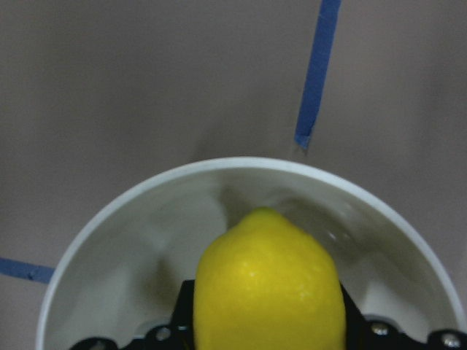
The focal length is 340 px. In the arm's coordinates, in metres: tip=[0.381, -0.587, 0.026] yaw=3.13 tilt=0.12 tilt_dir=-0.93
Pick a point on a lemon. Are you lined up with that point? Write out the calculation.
Lemon: pixel (268, 293)
Where the gripper would land: (259, 297)
Gap right in the picture ~ 0.004 m
Gap up in the picture ~ 0.013 m
Picture right, in the arm's axes = (cos(yaw), sin(yaw)) = (cos(3.13), sin(3.13)) = (-1.000, 0.012)
Picture up, in the arm's axes = (-sin(yaw), cos(yaw)) = (-0.012, -1.000)
Move = gap right * picture right + gap up * picture up = 0.004 * (-1.000, 0.012) + 0.013 * (-0.012, -1.000) = (-0.004, -0.013) m
Target = tip + move = (0.381, -0.587) + (-0.004, -0.013) = (0.377, -0.600) m
Length of the move = sqrt((-0.004)**2 + (-0.013)**2) = 0.014 m
Lined up (within 0.02 m)? 0.014 < 0.02, so yes
